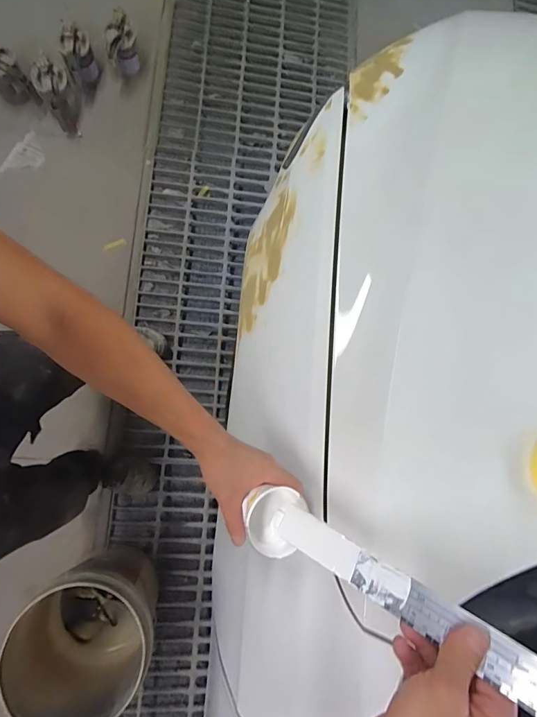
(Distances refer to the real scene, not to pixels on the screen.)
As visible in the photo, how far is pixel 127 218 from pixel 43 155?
342 mm

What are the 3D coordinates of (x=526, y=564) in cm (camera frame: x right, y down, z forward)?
(26.8, 21.4, 40.4)

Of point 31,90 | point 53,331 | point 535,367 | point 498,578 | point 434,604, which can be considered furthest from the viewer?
point 535,367

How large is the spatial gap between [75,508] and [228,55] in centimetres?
169.8

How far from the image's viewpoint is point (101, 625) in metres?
1.095

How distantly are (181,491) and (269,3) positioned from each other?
1.944 m

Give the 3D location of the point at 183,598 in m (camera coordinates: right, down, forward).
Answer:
(-0.271, 0.760, 1.221)

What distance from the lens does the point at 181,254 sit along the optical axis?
4.574 ft

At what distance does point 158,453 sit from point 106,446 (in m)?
0.163

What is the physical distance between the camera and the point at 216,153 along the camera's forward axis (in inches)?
57.66

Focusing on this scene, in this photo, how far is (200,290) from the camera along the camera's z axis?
1402 millimetres

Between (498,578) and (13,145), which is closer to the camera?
(498,578)

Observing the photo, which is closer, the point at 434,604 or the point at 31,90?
the point at 434,604

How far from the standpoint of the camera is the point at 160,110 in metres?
1.446

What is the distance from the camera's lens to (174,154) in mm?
1443

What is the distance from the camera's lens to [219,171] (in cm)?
145.3

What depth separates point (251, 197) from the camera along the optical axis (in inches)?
57.54

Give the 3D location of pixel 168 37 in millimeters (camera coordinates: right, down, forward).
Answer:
(-374, -1191, 1440)

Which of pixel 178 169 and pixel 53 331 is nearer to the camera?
pixel 53 331

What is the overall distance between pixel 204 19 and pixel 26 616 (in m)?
2.141

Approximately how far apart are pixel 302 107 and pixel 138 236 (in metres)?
0.857

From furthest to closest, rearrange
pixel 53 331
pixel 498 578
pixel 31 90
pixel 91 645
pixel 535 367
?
1. pixel 535 367
2. pixel 31 90
3. pixel 91 645
4. pixel 498 578
5. pixel 53 331

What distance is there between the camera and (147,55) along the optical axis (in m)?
1.448
